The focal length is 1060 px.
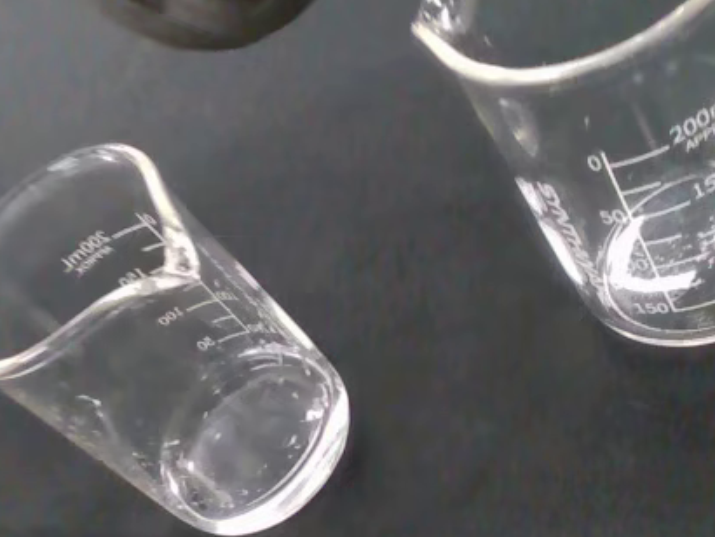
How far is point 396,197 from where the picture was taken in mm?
357

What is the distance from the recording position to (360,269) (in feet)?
1.128

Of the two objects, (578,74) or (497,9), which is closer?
(578,74)

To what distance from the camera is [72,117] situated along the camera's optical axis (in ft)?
1.635

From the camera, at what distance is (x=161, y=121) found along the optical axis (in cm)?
46.0

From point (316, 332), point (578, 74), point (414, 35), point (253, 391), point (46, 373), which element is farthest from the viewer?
point (414, 35)

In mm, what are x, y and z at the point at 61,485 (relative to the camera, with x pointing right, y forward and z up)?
(-97, 347, -72)

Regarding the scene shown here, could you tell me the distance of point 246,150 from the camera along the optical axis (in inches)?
16.37

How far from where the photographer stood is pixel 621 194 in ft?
0.753

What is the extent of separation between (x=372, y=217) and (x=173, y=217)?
0.110m

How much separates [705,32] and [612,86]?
0.019 meters

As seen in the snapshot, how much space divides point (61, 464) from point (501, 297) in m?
0.158

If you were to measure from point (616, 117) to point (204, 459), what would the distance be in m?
0.135

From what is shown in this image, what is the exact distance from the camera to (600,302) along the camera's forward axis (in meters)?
0.270

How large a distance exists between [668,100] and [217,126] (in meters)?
0.257

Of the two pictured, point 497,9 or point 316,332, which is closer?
point 497,9

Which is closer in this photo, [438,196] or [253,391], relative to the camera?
[253,391]

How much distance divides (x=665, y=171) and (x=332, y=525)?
0.427ft

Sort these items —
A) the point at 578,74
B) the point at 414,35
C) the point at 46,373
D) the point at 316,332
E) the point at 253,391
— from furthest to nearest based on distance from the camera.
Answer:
the point at 414,35 > the point at 316,332 > the point at 253,391 > the point at 46,373 > the point at 578,74

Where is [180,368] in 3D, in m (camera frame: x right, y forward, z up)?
(-0.043, 0.256, -0.024)

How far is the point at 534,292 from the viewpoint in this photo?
0.305m

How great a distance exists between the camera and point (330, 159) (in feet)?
1.273

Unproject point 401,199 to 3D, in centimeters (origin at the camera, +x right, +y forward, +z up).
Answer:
(1.5, 35.6, 2.3)
